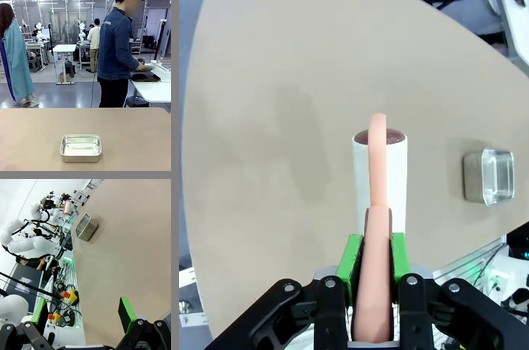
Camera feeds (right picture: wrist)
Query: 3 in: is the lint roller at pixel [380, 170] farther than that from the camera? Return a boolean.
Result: True
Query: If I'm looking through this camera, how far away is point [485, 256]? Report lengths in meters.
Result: 0.890 m
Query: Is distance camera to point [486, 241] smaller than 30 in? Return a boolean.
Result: True
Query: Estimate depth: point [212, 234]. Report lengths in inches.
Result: 10.6 in
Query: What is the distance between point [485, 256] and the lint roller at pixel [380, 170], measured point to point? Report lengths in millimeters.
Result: 922 mm
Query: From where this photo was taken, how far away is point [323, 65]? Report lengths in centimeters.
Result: 36.1 cm
